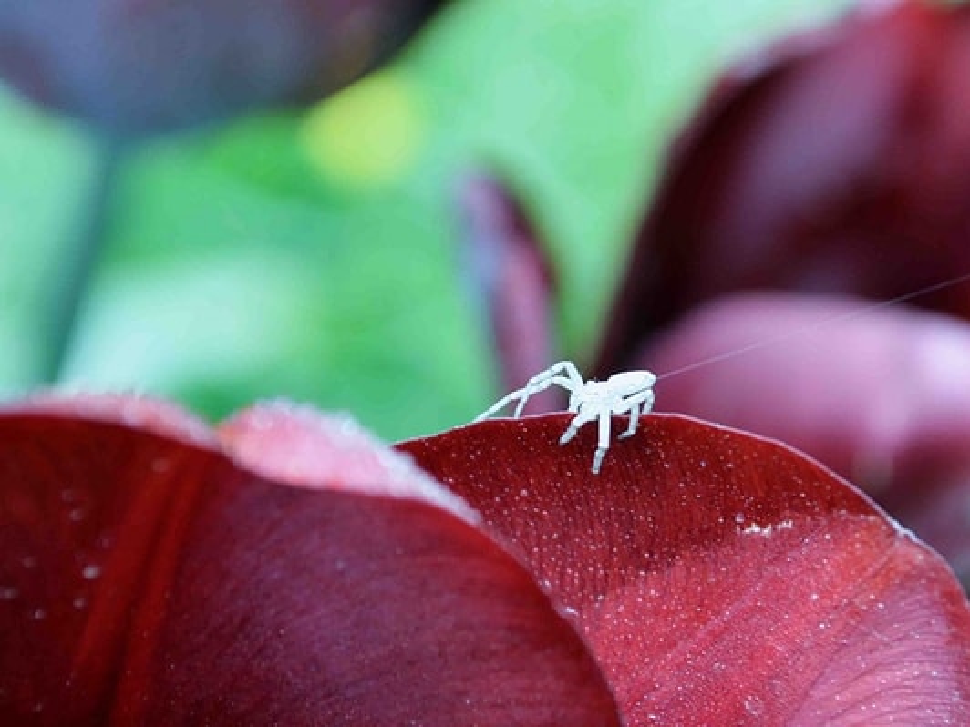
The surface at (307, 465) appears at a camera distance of 11 centimetres.
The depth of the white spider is 15 centimetres.
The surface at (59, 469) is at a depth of 12 centimetres.
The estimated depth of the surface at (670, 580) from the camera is 13 centimetres.
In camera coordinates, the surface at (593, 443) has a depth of 13 centimetres.
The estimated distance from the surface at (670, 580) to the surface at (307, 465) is 3 centimetres.
